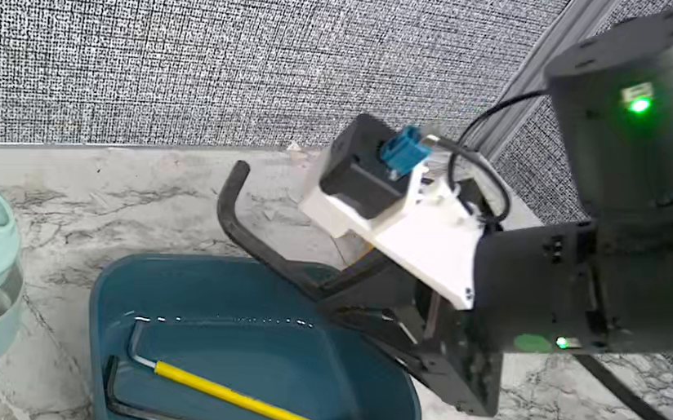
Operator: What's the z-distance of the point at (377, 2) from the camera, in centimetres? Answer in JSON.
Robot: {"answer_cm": 67}
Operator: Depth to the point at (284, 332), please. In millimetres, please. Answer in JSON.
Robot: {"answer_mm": 491}
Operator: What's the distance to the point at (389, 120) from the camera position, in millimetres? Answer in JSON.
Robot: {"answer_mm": 828}
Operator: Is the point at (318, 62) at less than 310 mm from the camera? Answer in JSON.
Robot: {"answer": false}
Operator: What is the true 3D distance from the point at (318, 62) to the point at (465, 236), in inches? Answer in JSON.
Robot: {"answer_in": 18}
